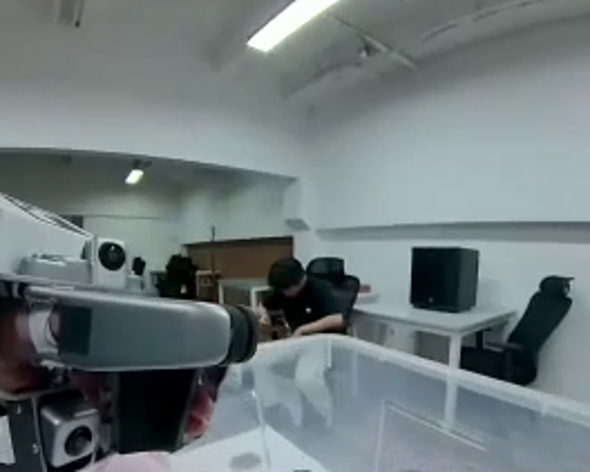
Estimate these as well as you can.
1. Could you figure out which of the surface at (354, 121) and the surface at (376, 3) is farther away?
the surface at (354, 121)
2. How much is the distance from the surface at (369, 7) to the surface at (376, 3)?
approx. 0.08 m
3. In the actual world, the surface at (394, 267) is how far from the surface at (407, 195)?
approx. 0.75 m
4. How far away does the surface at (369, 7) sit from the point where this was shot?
approx. 2.61 m
